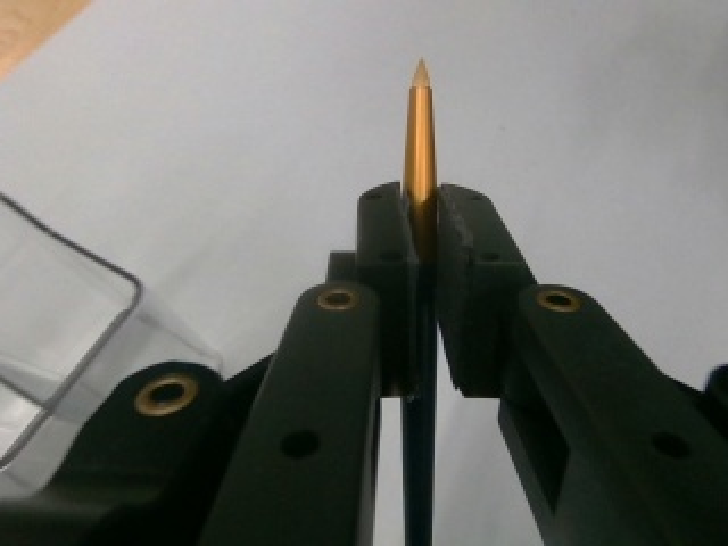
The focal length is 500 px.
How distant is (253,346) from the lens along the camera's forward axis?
9.24 inches

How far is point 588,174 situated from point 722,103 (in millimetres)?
109

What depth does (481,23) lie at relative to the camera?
0.32 metres

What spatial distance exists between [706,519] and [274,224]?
23.8cm

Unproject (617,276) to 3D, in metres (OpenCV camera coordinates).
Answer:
(0.129, 0.002, 0.244)

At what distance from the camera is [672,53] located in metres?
0.31

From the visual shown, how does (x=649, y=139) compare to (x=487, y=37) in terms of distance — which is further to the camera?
(x=487, y=37)

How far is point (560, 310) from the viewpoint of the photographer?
7.5cm

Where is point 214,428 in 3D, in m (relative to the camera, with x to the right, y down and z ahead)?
(-0.018, 0.019, 0.062)

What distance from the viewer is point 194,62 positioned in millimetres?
314

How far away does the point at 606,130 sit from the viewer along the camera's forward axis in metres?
0.28

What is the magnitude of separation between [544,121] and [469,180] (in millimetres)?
64

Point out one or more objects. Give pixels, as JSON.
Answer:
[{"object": "clear plastic tray", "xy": [17, 331]}, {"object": "pen", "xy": [422, 126]}]

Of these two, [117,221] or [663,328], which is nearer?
[663,328]

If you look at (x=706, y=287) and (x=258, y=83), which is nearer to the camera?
(x=706, y=287)

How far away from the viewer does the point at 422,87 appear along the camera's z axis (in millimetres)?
139

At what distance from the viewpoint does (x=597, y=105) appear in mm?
292

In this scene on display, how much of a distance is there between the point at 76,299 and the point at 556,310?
9.48 inches
